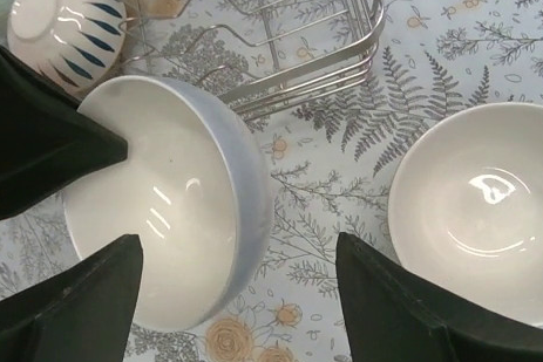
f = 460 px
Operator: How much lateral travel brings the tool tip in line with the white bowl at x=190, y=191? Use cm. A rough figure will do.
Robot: From here, 3 cm to the left.
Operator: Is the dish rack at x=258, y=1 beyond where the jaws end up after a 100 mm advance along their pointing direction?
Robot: Yes
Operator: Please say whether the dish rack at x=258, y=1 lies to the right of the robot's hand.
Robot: Yes
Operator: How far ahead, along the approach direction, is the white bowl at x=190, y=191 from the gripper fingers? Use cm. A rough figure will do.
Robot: Close to 8 cm.
